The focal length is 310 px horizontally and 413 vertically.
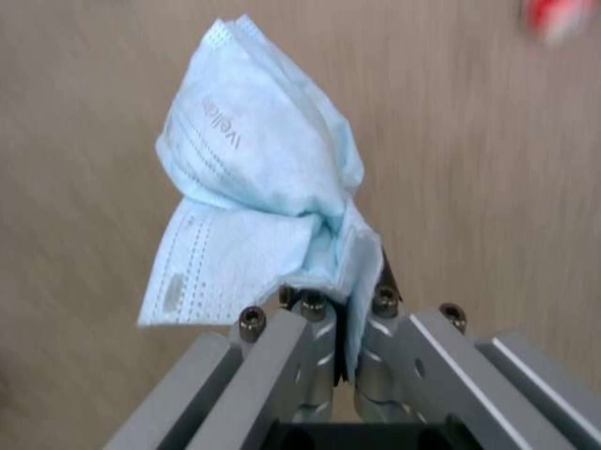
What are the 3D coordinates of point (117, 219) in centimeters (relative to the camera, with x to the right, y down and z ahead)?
(-19.9, -0.2, 32.2)

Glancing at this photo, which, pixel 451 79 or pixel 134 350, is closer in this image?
pixel 134 350

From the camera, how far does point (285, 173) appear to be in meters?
0.114

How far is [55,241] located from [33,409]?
124 mm

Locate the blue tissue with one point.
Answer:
[251,181]

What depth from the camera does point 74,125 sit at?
14.68 inches

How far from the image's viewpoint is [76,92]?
395 mm

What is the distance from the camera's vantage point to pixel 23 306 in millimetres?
289

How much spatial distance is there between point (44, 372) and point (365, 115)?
376 mm

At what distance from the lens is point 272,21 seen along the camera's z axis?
0.437 m

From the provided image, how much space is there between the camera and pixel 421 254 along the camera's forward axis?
29.8cm

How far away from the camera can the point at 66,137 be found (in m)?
0.367

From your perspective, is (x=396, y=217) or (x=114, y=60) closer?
(x=396, y=217)

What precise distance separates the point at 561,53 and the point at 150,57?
1.796ft

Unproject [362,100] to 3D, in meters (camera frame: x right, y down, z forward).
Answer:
(0.072, -0.113, 0.375)

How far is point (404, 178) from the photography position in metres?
0.331

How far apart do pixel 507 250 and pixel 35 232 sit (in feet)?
1.591
